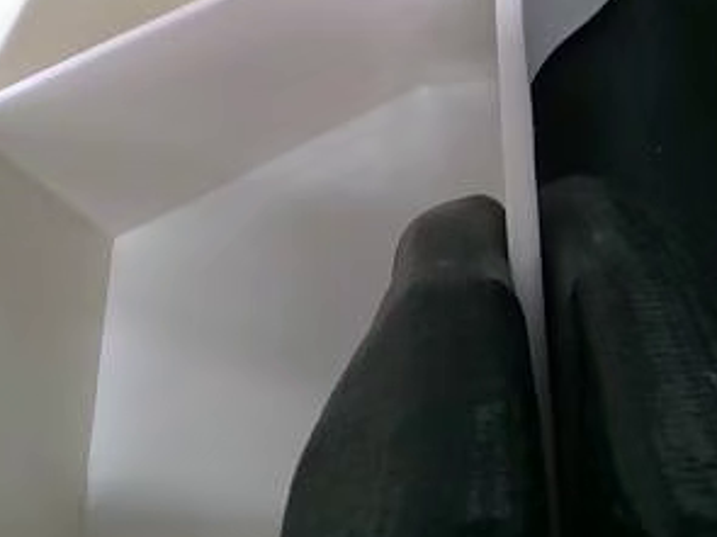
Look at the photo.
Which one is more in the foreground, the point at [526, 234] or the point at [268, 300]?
the point at [526, 234]
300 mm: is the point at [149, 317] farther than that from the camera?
no
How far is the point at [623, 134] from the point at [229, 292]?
59 mm
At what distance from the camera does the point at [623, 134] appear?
127 mm
